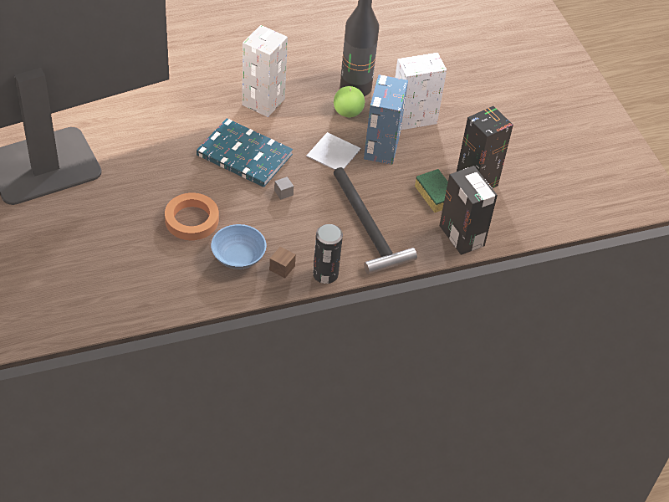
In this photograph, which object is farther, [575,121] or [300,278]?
[575,121]

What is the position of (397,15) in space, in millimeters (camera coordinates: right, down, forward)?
(159, -591, 3058)

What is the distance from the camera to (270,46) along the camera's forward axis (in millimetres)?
2667

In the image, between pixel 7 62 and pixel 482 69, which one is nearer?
pixel 7 62

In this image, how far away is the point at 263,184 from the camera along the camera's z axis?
2.647 meters

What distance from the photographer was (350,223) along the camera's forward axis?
2.603 metres

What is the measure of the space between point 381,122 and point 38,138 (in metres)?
0.726

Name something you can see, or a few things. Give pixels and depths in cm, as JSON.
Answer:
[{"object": "sponge", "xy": [432, 188], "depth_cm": 264.1}, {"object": "tile", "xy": [334, 151], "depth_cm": 273.3}]

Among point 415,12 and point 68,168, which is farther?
point 415,12

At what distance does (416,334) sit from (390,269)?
0.316 metres

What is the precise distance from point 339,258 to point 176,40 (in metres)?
0.820

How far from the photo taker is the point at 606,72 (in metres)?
4.405

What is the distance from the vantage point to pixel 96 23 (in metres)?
2.430

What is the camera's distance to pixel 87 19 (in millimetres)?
2413

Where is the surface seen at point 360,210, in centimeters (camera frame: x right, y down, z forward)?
(5.4, -8.7, 259.8)

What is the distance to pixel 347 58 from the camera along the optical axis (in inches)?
109.47

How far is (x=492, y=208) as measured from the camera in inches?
98.16

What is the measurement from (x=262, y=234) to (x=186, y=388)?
0.485 metres
